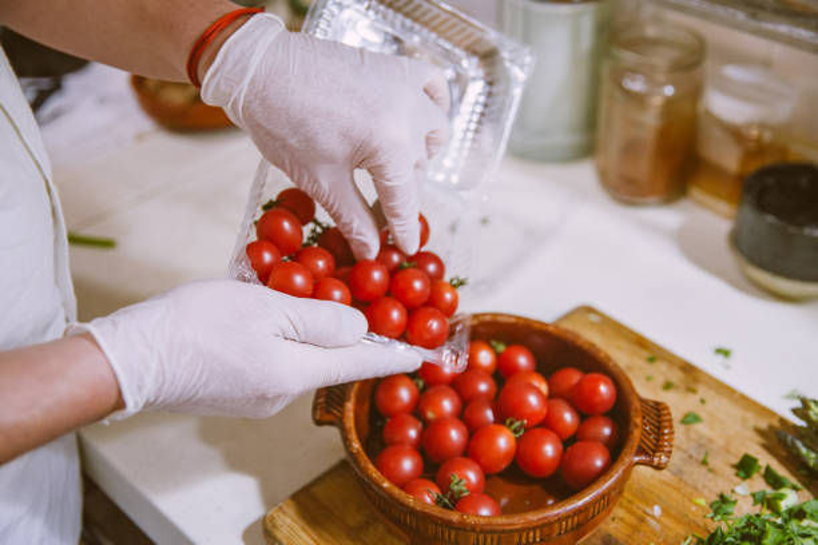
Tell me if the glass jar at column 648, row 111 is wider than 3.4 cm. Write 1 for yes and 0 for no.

1

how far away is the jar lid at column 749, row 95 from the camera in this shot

86.3 cm

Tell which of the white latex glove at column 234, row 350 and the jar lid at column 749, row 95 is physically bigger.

the white latex glove

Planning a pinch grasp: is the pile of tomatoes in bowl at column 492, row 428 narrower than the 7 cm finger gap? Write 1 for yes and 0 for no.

0

